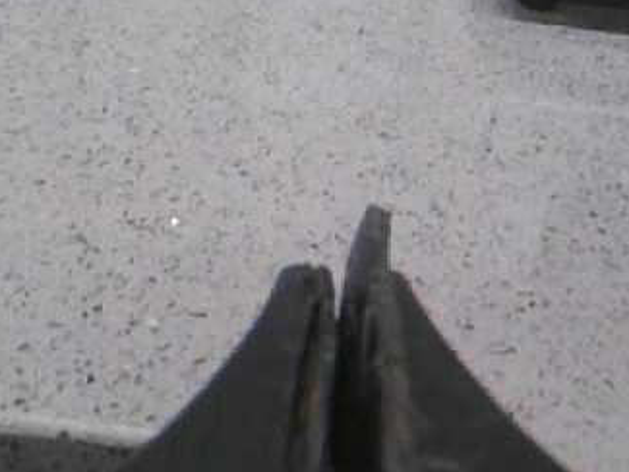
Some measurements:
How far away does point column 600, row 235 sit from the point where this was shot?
That's 25.9 centimeters.
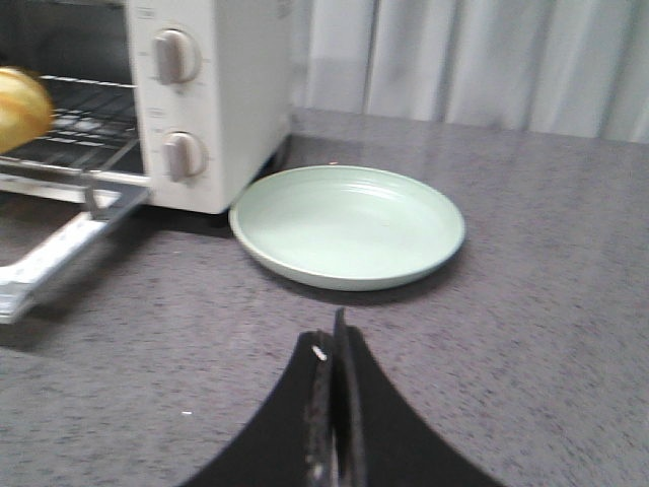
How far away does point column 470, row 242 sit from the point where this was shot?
That's 44.7 centimeters.
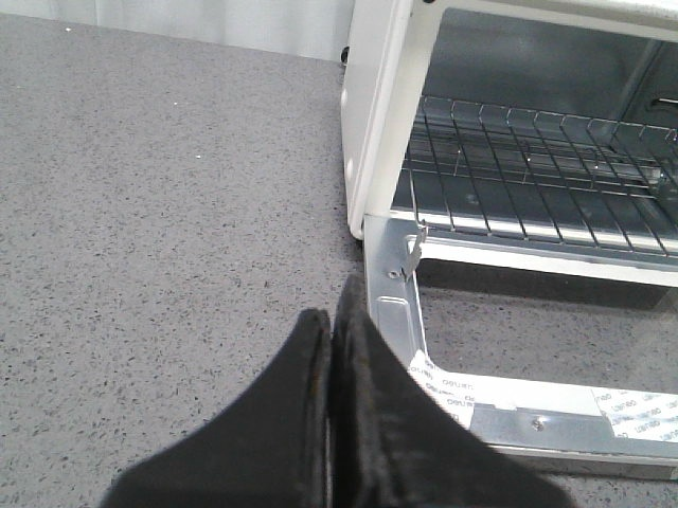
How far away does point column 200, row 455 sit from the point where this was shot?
That's 6.1 centimeters.
